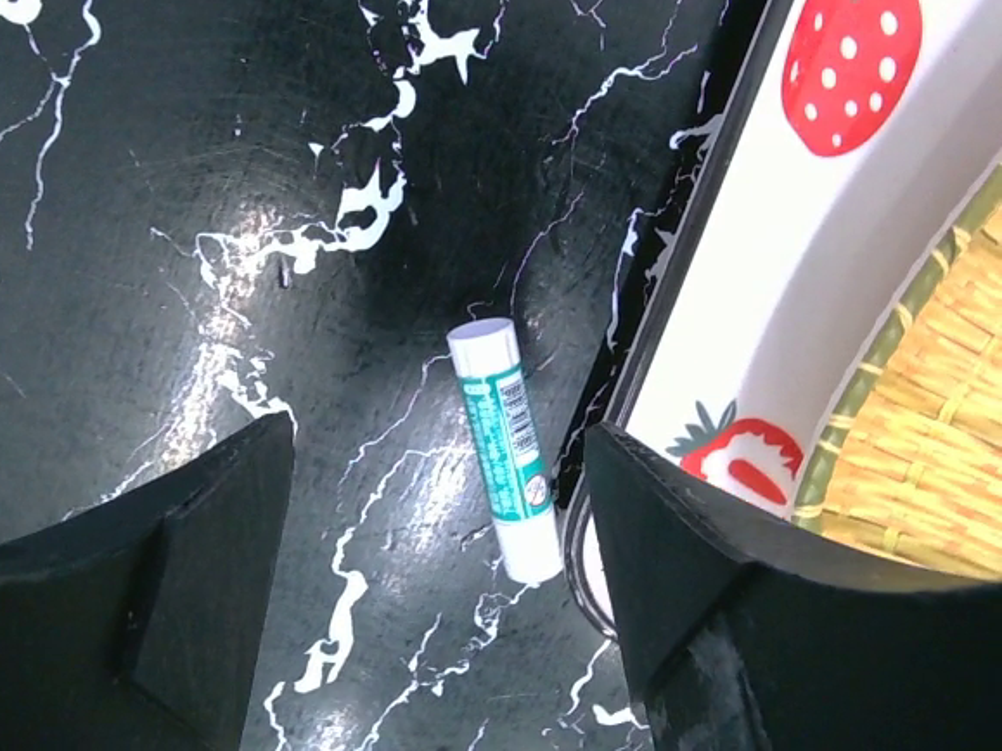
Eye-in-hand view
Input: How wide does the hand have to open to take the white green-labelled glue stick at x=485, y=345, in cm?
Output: 1.7 centimeters
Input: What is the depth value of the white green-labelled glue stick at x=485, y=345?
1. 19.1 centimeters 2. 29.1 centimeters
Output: 1.
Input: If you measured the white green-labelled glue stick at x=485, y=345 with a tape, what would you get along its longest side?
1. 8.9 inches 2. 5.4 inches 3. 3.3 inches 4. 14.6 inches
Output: 3.
